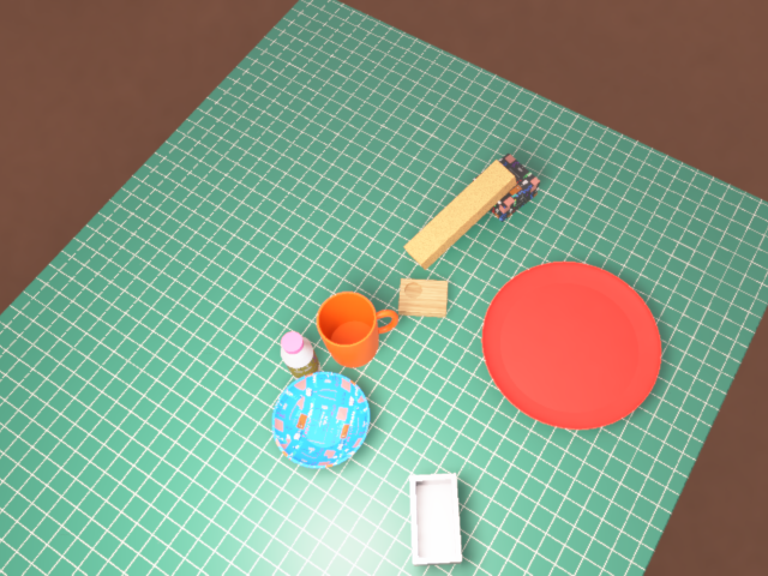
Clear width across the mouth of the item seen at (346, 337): 8.1 centimetres
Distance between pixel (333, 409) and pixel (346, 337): 11.8 centimetres
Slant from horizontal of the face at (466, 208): 15°
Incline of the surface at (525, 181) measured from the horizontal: 1°
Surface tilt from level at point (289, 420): 48°
